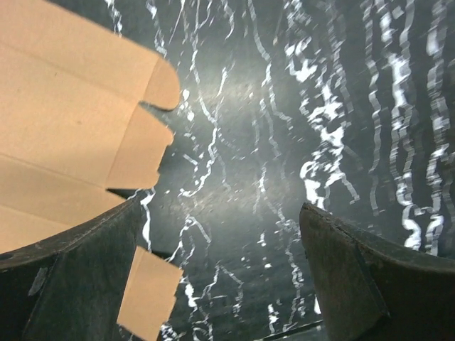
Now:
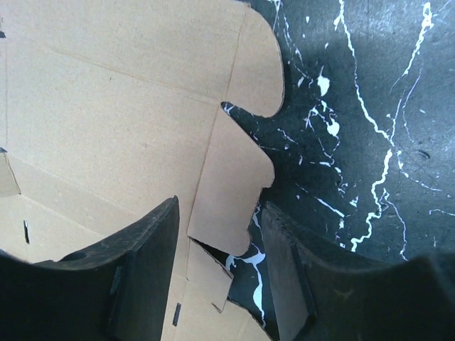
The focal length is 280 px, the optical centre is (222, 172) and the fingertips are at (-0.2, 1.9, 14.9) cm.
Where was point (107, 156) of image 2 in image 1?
[40, 129]
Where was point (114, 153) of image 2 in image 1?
[47, 127]
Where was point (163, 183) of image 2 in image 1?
[91, 149]
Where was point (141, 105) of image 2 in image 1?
[79, 95]
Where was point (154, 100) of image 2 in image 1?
[91, 94]
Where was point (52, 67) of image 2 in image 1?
out of view
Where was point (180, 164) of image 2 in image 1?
[106, 136]
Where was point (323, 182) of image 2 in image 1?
[186, 144]
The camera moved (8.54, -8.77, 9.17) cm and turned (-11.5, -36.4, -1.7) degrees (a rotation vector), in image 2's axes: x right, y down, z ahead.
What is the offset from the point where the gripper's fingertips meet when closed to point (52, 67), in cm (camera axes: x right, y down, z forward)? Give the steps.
In image 1: out of view, so can't triangulate
Depth ≈ 19.0 cm
Right of the camera ≈ -11.7 cm
Down from the camera ≈ -7.3 cm
From the fingertips = (right, down, depth) - fingertips = (-11.7, -7.3, 19.0) - (-0.2, 1.9, 14.9) = (-11.5, -9.2, 4.1) cm
Between the fingers? no
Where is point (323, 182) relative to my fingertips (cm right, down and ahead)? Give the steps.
In image 1: (186, 144)
Lens distortion: small
Without the rotation = (186, 144) rotated by (11.5, 36.4, 1.7) degrees = (383, 77)
Shift in y = 77 - 182 = -105 px
Pixels from centre = 77 - 172 = -95 px
Depth = (focal length × move down - pixels from centre × move ahead) / shift = (280 × (-8.77) - (-95) × 9.17) / (-105) = (-2455.6 - (-871.15)) / (-105) = -1584.45 / (-105) = 15.1 cm
Right of the camera = (x - centre x) × depth / focal length = (323 - 222) × 15.1 / 280 = 5.4 cm
Down from the camera = (y - centre y) × depth / focal length = (182 - 172) × 15.1 / 280 = 0.5 cm
From the fingertips = (right, down, depth) - fingertips = (5.4, 0.5, 15.1) - (-0.2, 1.9, 14.9) = (5.6, -1.4, 0.2) cm
Between the fingers? no
